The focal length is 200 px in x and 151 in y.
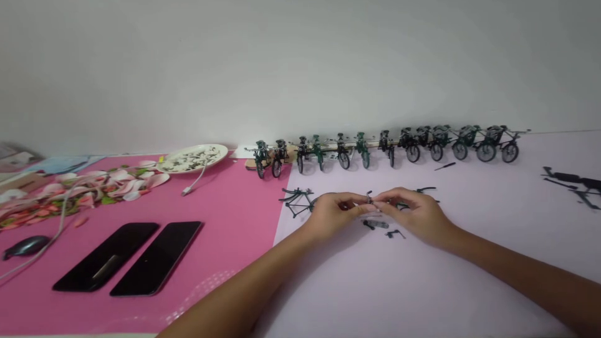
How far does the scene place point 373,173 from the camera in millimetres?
517

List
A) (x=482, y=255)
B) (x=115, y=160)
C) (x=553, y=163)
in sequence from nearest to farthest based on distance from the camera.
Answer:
1. (x=482, y=255)
2. (x=553, y=163)
3. (x=115, y=160)

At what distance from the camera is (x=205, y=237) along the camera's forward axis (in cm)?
42.2

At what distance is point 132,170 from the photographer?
0.723 meters

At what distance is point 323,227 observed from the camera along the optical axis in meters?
0.305

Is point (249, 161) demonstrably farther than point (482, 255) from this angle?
Yes

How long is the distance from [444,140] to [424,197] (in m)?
0.394

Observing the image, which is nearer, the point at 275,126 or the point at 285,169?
the point at 285,169

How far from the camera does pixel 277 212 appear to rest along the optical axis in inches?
17.76

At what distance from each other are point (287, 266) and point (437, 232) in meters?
0.237

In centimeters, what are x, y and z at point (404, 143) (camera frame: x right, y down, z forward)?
(32.9, -10.8, 58.1)

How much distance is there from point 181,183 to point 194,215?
7.53 inches

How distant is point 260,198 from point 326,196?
0.217m

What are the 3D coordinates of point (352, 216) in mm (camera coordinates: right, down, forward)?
(89, 108, 325)

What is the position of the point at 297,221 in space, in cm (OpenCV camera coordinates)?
(-0.4, 14.5, 41.7)

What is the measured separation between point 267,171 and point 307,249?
356mm

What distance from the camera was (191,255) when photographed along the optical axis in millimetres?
388

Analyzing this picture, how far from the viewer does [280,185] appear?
1.782 feet

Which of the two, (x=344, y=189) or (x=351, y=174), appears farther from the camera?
(x=351, y=174)

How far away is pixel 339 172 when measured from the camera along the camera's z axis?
0.542 m

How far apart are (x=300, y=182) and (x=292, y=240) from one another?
246 millimetres

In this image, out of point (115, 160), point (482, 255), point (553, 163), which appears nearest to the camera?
point (482, 255)

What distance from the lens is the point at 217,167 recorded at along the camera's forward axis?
679 mm
